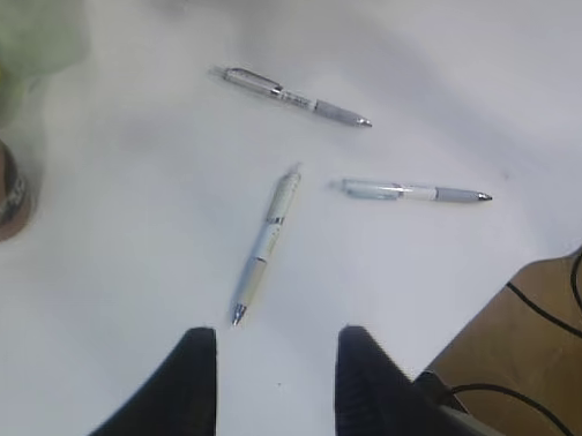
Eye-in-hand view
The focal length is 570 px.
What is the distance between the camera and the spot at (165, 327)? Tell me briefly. The camera is separated from the spot at (165, 327) by 16.5 in.
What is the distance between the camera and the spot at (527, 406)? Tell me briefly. The camera is separated from the spot at (527, 406) by 50.6 in.
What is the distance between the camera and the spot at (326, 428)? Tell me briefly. The camera is separated from the spot at (326, 428) by 16.8 in.
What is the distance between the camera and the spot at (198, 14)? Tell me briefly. The camera is separated from the spot at (198, 14) by 20.1 in.
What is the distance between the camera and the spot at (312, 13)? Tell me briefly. The camera is separated from the spot at (312, 13) by 21.3 in.
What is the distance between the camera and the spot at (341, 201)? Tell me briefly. The camera is separated from the spot at (341, 201) by 19.2 in.
